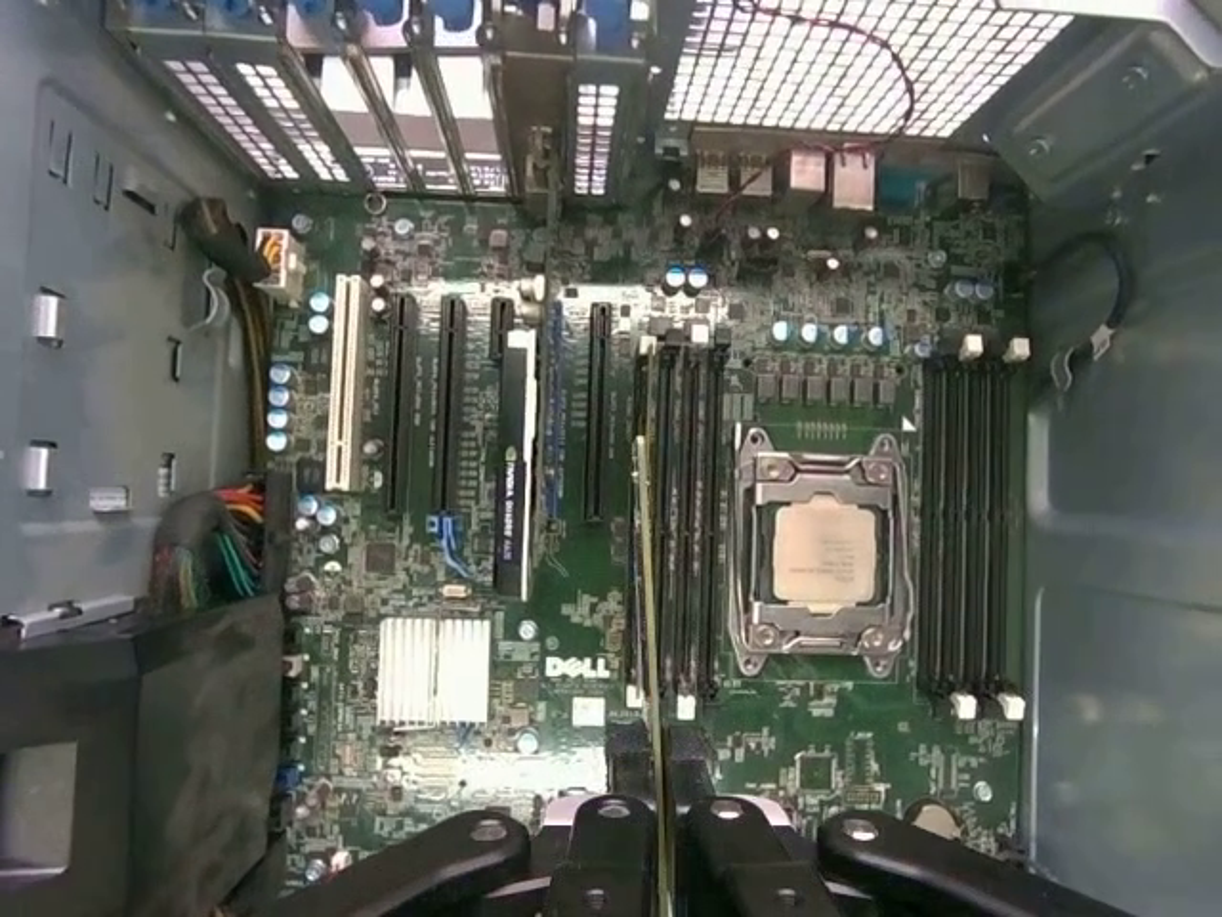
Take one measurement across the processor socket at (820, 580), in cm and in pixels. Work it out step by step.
True span ≈ 8.3 cm
Opposite edges: (819, 653), (822, 454)
Span in pixels = sqrt((822 - 819)^2 + (653 - 454)^2) = 199 px
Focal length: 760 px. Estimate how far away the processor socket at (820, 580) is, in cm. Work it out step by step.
Depth = focal length * true span / span in pixels = 760 * 8.3 / 199 = 31.7 cm
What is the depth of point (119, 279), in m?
0.219
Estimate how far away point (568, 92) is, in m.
0.229
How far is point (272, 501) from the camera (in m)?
0.289
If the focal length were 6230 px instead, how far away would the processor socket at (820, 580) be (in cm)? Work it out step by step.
Depth = focal length * true span / span in pixels = 6230 * 8.3 / 199 = 259.8 cm
